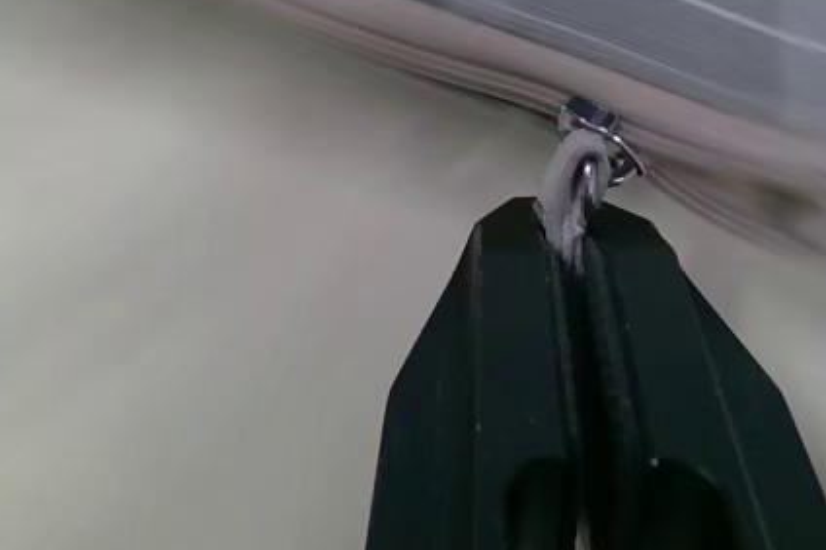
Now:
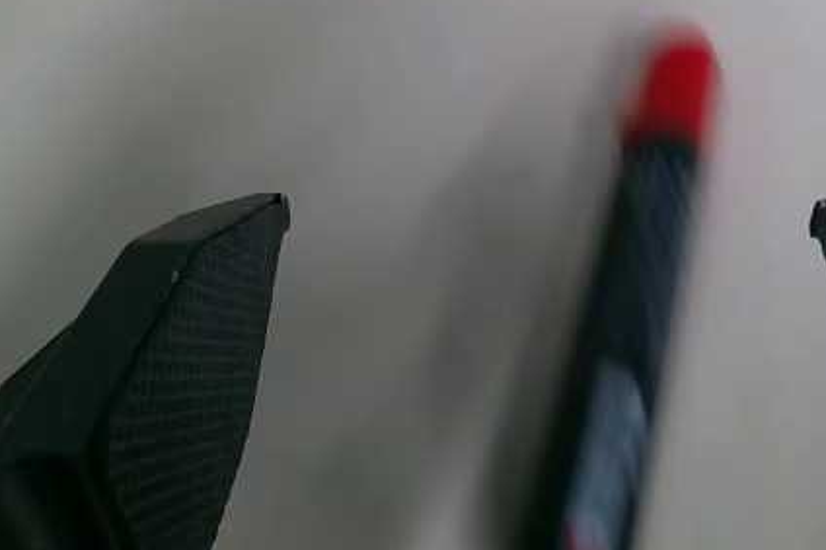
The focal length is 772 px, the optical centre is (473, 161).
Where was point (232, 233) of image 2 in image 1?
on the gripper
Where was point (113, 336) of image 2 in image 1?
on the gripper
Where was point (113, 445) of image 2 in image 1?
on the gripper
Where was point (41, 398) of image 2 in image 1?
on the gripper
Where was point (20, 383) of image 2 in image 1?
on the gripper
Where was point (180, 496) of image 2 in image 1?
on the gripper
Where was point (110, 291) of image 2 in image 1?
on the gripper
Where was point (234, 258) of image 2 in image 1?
on the gripper
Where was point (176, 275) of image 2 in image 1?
on the gripper
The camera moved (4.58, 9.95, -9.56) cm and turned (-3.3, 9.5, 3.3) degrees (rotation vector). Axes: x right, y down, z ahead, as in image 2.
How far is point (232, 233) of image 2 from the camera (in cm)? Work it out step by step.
Match in image 1: it moves with the camera, so can't triangulate
Depth by eye: about 8.2 cm
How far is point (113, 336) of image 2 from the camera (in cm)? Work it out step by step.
Match in image 1: it moves with the camera, so can't triangulate
Depth by eye: about 6.4 cm
